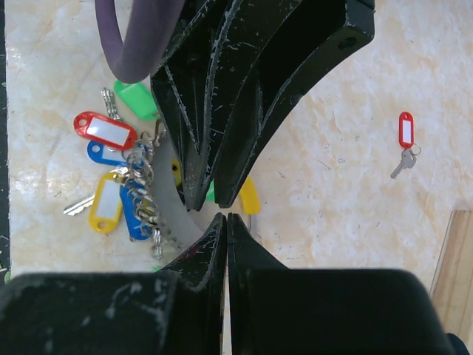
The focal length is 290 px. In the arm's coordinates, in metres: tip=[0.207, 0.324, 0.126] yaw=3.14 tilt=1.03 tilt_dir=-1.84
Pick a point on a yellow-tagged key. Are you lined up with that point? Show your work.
Yellow-tagged key: pixel (106, 212)
Where the gripper would land, going straight down: (176, 214)
Offset right in the picture ≈ -0.057 m
Offset up in the picture ≈ 0.002 m
Picture right, in the arm's axes = (cos(yaw), sin(yaw)) = (cos(3.14), sin(3.14)) = (-1.000, 0.002)
Picture up, in the arm's axes = (-sin(yaw), cos(yaw)) = (-0.002, -1.000)
Move = offset right × picture right + offset up × picture up = -0.057 × (-1.000, 0.002) + 0.002 × (-0.002, -1.000) = (0.057, -0.002) m
New position = tip + move = (0.207, 0.324) + (0.057, -0.002) = (0.264, 0.322) m
Length of the move = √(0.057² + (-0.002)²) = 0.057 m
Lined up (within 0.02 m)? 0.057 ≥ 0.02, so no
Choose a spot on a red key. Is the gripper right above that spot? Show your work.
Red key: pixel (92, 126)
Where the gripper would land, going straight down: (176, 214)
Offset right in the picture ≈ -0.070 m
Offset up in the picture ≈ 0.070 m
Picture right, in the arm's axes = (cos(yaw), sin(yaw)) = (cos(3.14), sin(3.14)) = (-1.000, 0.002)
Picture up, in the arm's axes = (-sin(yaw), cos(yaw)) = (-0.002, -1.000)
Move = offset right × picture right + offset up × picture up = -0.070 × (-1.000, 0.002) + 0.070 × (-0.002, -1.000) = (0.070, -0.070) m
New position = tip + move = (0.207, 0.324) + (0.070, -0.070) = (0.277, 0.254) m
Length of the move = √(0.070² + (-0.070)²) = 0.099 m
Lined up (within 0.02 m)? 0.099 ≥ 0.02, so no
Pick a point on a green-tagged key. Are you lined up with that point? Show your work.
Green-tagged key: pixel (135, 95)
Where the gripper would land, going straight down: (176, 214)
Offset right in the picture ≈ -0.039 m
Offset up in the picture ≈ 0.097 m
Picture right, in the arm's axes = (cos(yaw), sin(yaw)) = (cos(3.14), sin(3.14)) = (-1.000, 0.002)
Picture up, in the arm's axes = (-sin(yaw), cos(yaw)) = (-0.002, -1.000)
Move = offset right × picture right + offset up × picture up = -0.039 × (-1.000, 0.002) + 0.097 × (-0.002, -1.000) = (0.039, -0.097) m
New position = tip + move = (0.207, 0.324) + (0.039, -0.097) = (0.246, 0.227) m
Length of the move = √(0.039² + (-0.097)²) = 0.105 m
Lined up (within 0.02 m)? 0.105 ≥ 0.02, so no
